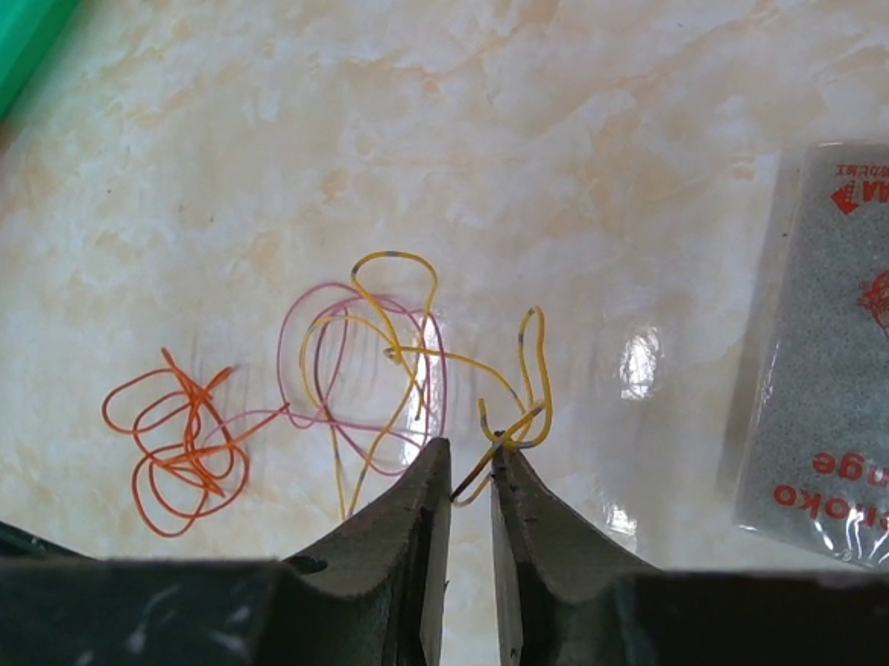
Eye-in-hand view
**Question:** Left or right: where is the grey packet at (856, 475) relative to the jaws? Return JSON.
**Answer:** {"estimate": "right"}

